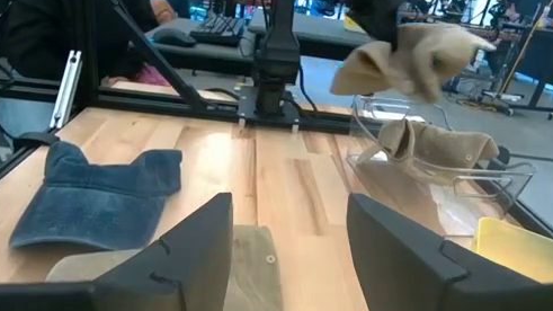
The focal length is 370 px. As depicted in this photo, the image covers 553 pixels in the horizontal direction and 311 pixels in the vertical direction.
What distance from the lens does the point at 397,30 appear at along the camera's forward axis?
463 millimetres

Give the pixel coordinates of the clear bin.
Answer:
[488, 183]

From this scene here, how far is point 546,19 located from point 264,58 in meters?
4.538

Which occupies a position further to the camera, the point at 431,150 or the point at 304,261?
the point at 431,150

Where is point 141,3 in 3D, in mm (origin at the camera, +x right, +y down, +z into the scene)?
(-529, -593, 1388)

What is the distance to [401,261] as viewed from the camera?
7.6 centimetres

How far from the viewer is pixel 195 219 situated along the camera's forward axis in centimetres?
8.5

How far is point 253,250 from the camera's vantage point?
1.198ft

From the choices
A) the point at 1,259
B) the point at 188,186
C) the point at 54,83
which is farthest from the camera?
the point at 54,83

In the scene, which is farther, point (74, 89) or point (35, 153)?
point (74, 89)

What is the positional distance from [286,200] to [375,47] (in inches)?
9.14

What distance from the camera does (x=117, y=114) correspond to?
68.4cm

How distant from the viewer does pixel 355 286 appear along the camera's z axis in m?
0.387

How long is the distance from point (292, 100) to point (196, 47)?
364 millimetres

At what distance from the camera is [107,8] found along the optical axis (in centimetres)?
63.6

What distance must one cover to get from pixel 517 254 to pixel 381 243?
16.12 inches

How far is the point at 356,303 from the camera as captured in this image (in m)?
0.367

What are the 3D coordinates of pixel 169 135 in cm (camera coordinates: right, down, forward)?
(-18.9, -3.5, 63.7)
